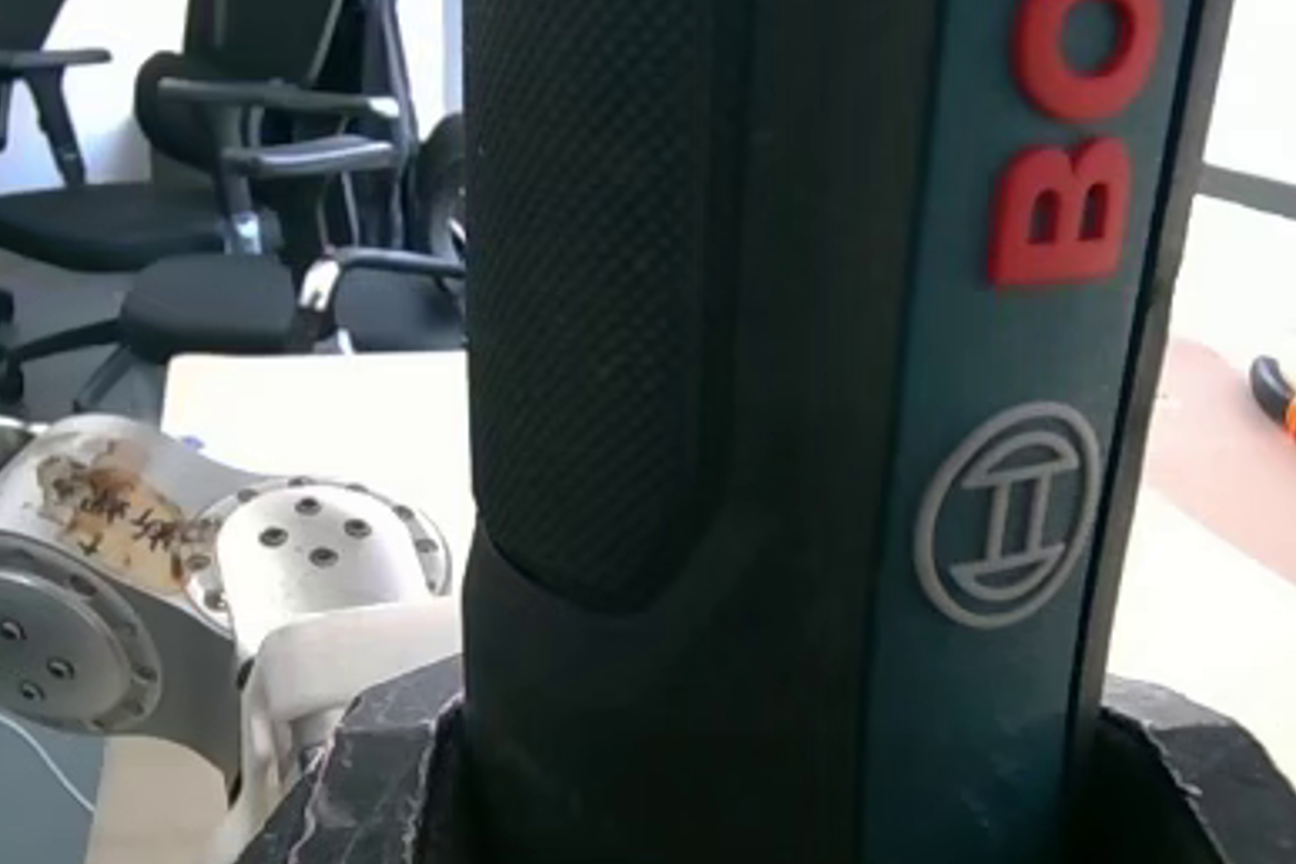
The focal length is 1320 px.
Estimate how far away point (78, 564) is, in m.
0.253
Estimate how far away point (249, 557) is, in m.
0.257
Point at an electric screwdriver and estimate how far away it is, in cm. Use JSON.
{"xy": [848, 38], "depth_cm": 5.4}
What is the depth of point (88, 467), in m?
0.270
